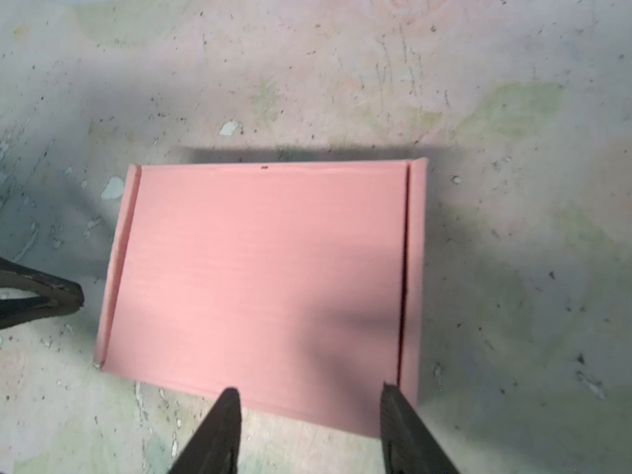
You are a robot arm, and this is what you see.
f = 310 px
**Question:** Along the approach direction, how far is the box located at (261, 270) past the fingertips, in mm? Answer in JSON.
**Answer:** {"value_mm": 56}

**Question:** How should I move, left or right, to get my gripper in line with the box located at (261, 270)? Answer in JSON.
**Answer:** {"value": "left"}

